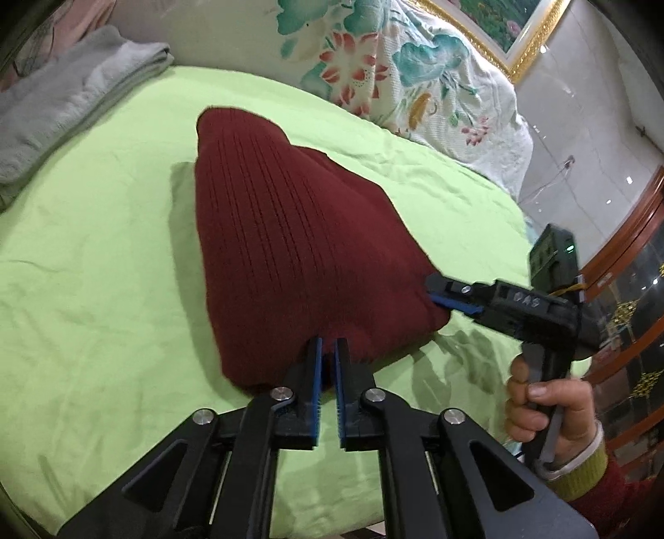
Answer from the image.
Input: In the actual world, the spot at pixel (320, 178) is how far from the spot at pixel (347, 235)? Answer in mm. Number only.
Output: 56
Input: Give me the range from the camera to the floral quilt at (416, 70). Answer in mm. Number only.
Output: 469
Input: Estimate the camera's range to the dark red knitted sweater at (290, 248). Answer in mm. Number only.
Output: 139
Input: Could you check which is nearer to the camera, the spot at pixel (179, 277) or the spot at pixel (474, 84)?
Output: spot at pixel (179, 277)
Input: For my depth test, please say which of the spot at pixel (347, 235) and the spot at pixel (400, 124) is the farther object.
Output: spot at pixel (400, 124)
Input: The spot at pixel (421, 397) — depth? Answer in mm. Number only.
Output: 205
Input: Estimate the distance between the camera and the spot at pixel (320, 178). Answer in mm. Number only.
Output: 182
